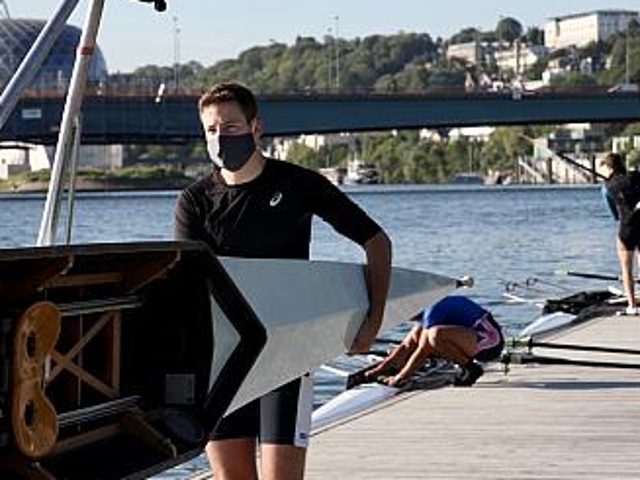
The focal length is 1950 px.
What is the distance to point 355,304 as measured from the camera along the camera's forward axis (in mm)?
6997

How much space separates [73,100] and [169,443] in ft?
4.02

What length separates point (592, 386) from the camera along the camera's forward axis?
15.4m

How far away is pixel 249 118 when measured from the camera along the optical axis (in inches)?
251

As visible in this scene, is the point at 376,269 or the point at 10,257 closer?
the point at 10,257

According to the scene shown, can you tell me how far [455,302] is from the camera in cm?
1501

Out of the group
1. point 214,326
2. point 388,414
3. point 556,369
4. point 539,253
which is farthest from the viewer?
point 539,253

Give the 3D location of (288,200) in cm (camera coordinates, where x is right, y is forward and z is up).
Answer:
(-10, 634, 13)

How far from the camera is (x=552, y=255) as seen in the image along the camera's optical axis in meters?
58.9

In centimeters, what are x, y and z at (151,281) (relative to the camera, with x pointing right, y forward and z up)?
(-52, 605, -13)

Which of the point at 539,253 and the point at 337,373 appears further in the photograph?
the point at 539,253

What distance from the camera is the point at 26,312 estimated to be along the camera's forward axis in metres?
5.14

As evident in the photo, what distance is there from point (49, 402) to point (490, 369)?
11.5 metres

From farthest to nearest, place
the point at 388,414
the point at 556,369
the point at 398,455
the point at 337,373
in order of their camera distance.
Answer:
the point at 337,373, the point at 556,369, the point at 388,414, the point at 398,455

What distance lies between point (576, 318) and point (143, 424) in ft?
55.9

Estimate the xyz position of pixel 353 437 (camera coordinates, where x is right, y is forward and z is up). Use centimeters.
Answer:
(22, 1276, -129)

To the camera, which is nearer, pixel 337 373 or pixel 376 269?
pixel 376 269

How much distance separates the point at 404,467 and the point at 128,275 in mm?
5628

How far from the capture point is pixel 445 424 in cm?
1329

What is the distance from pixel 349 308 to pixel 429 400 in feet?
25.8

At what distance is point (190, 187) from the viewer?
255 inches

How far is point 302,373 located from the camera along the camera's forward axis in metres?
6.58

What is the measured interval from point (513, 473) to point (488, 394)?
3971 millimetres
